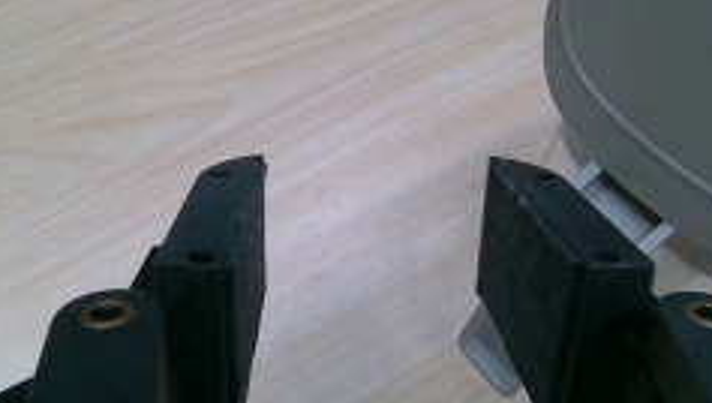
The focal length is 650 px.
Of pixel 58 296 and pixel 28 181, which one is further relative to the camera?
pixel 28 181

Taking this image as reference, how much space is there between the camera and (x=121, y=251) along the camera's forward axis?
0.222 m

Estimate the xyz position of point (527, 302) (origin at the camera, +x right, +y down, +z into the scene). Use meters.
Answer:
(0.025, 0.015, 0.098)

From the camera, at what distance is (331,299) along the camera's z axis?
0.723ft

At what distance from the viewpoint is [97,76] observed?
0.885ft

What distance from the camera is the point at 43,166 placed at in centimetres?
23.9

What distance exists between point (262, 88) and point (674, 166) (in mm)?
184

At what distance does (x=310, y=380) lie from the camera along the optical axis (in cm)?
20.3

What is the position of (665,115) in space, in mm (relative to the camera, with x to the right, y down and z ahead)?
(58, -16, 124)

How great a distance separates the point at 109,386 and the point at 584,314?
0.056m

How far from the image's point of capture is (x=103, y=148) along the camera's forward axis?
9.74 inches

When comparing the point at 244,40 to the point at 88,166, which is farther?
the point at 244,40

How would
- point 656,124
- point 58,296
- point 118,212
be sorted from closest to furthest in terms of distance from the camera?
point 656,124, point 58,296, point 118,212

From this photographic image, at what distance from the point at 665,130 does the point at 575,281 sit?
0.059 m

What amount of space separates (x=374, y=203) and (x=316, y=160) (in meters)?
0.029

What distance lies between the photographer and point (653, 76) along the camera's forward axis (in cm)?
12.2

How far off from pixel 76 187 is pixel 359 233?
0.344ft

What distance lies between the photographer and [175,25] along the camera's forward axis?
0.963 feet

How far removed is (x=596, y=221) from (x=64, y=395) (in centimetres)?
7.1

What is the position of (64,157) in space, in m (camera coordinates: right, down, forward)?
(-0.110, -0.016, 0.243)

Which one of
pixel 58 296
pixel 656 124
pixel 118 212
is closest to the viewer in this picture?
pixel 656 124

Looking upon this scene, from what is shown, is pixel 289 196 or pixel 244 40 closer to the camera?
pixel 289 196

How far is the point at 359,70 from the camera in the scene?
289 mm
